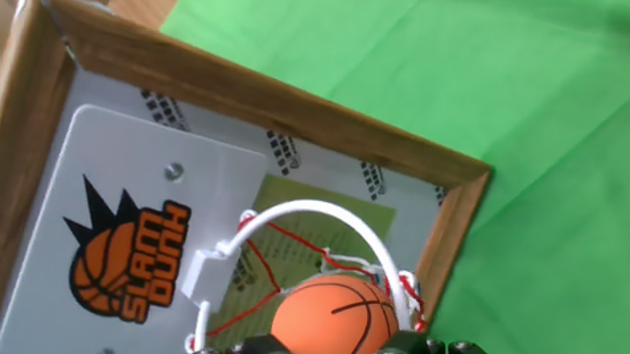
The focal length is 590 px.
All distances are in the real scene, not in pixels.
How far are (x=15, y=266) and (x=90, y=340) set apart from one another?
6.3cm

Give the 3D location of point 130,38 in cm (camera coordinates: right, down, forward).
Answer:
(-9.2, -6.9, 30.4)

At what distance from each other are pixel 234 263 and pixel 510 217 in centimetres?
23.7

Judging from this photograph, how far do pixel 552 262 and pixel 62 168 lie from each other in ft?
1.181

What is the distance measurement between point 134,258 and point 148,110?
8.4 cm

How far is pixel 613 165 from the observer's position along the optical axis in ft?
1.478

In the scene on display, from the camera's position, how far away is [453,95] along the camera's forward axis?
1.658 feet

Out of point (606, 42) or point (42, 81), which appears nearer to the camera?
point (42, 81)

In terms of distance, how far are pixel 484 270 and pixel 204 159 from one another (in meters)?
0.262

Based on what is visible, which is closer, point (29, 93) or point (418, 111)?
point (29, 93)

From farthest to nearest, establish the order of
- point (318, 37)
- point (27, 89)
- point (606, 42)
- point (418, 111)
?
point (318, 37) → point (418, 111) → point (606, 42) → point (27, 89)

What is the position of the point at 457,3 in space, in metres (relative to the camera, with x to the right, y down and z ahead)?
(0.122, -0.149, 0.507)

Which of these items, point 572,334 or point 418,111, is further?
point 418,111

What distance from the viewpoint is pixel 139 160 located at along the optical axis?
0.326 m

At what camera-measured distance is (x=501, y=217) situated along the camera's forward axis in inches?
19.07

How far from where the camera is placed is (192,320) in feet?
1.243

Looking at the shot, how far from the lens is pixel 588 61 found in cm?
46.1

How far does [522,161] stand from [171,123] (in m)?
0.287

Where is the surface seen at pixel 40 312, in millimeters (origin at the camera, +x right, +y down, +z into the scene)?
(-145, 72, 326)

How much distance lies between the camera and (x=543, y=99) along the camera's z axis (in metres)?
0.474

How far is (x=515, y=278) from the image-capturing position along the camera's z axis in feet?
1.566

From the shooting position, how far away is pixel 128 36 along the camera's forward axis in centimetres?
30.3

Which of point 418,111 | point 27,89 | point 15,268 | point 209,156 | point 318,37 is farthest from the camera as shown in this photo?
point 318,37
